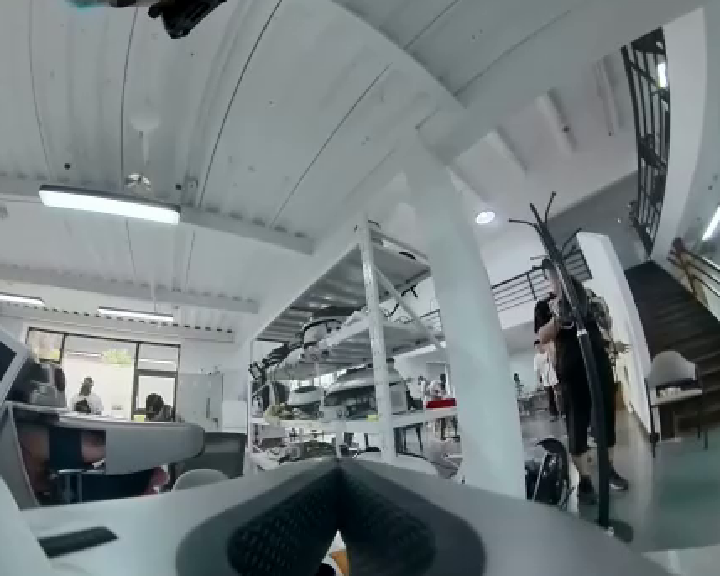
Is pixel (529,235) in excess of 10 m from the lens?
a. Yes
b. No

b

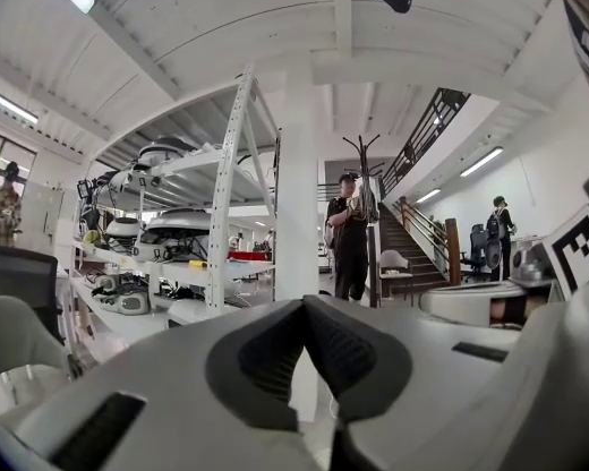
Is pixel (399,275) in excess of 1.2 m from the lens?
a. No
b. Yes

b

